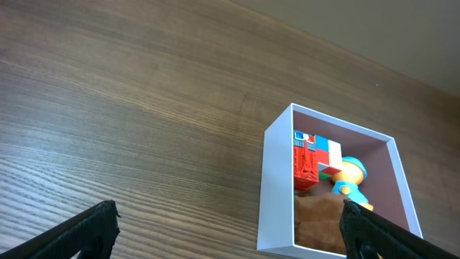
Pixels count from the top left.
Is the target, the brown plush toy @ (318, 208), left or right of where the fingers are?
Right, that's it.
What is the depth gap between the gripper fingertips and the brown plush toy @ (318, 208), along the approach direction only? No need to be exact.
Something like 16 centimetres.
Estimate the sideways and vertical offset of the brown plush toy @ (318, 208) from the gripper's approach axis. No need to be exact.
You'd move 12 centimetres right and 16 centimetres down.
